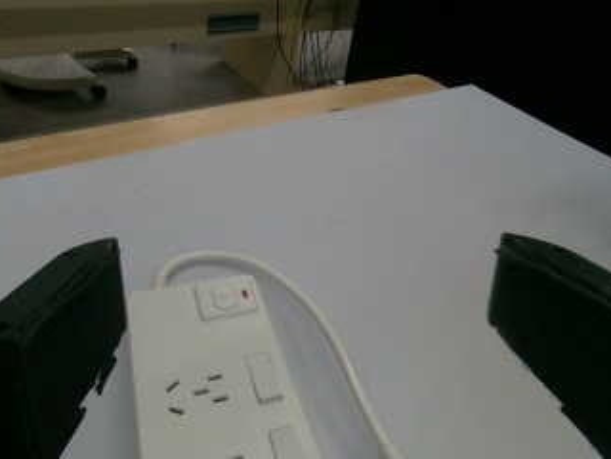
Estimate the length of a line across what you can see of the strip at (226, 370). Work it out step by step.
True size ≈ 8.3 cm
Opposite edges: (135, 378), (285, 366)
Size in the image = √((285 − 135)² + (378 − 366)²) = 150 px
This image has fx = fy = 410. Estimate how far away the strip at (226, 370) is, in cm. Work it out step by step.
Depth = focal length × true size ÷ size in the image = 410 × 8.3 ÷ 150 = 22.7 cm
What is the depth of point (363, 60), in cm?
158.8
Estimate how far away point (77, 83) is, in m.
1.67
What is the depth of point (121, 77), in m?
1.94
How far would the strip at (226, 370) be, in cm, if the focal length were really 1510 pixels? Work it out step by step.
Depth = focal length × true size ÷ size in the image = 1510 × 8.3 ÷ 150 = 83.6 cm
